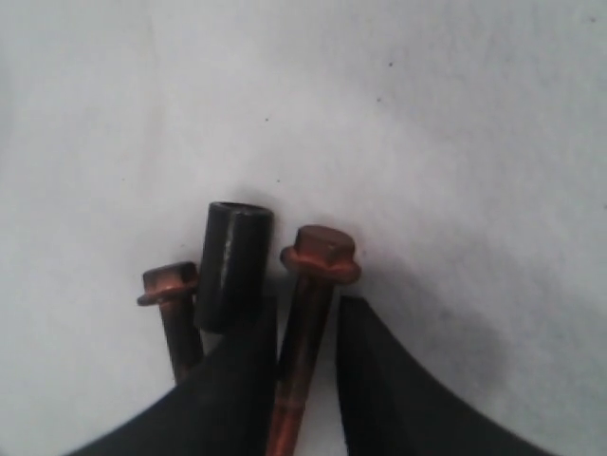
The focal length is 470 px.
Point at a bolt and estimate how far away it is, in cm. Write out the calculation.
Pixel: (169, 285)
Endpoints: (166, 266), (172, 369)
Size in the image = sqrt((172 - 166)^2 + (369 - 266)^2) = 103 px
Actual size ≈ 2.8 cm
Distance from the camera = focal length * actual size / size in the image = 470 * 2.8 / 103 = 12.8 cm
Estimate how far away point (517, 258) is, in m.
0.102
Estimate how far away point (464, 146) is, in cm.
10.6
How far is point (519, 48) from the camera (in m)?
0.101
